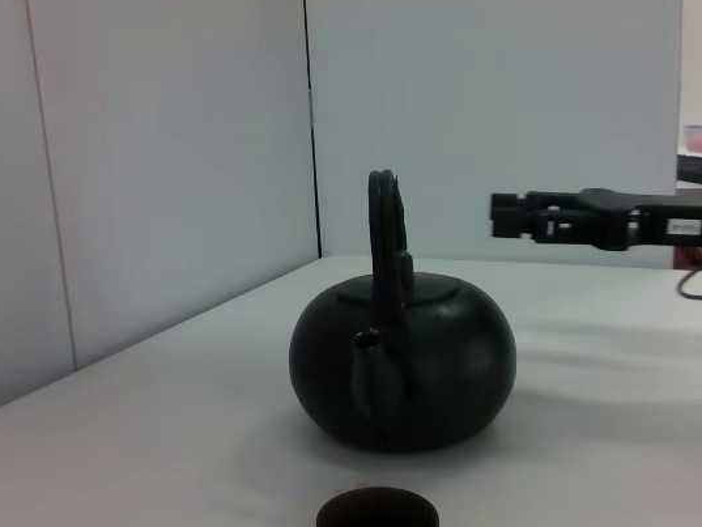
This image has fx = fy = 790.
The camera is separated from the surface at 1,293 by 58.2cm.
Measured point to point, the surface at 570,130 and the surface at 118,168 are 47.2cm apart.
The depth at the surface at 570,130 is 86.0cm.
Between the surface at 479,55 and the surface at 476,352, the greater distance from the camera belongs to the surface at 479,55.
Along the camera's viewing axis, the surface at 701,298 is 73.1cm out.
In camera coordinates, the surface at 56,137 has a depth of 62.0cm.
